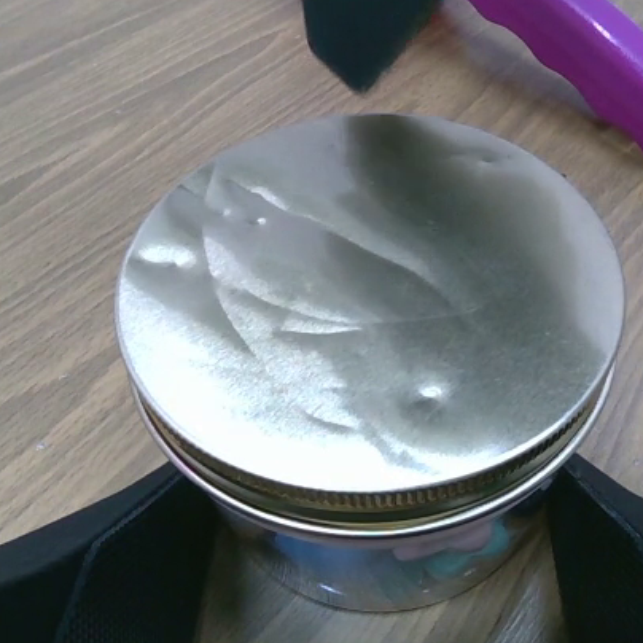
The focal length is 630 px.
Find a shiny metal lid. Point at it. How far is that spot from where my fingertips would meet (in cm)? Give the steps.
Where the fingertips would meet: pixel (383, 457), depth: about 14.9 cm
Shiny metal lid: pixel (371, 306), depth: about 9.4 cm
Forward = object depth - fingertip depth = 9.4 - 14.9 = -5.5 cm
Right of the fingertips: about 0.1 cm
Down from the fingertips: about -3.0 cm
Total distance = sqrt(forward^2 + right^2 + down^2) = sqrt((-5.5)^2 + 0.1^2 + (-3.0)^2) = 6.3 cm
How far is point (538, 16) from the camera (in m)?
0.215
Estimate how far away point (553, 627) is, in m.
0.136
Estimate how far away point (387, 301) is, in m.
0.095
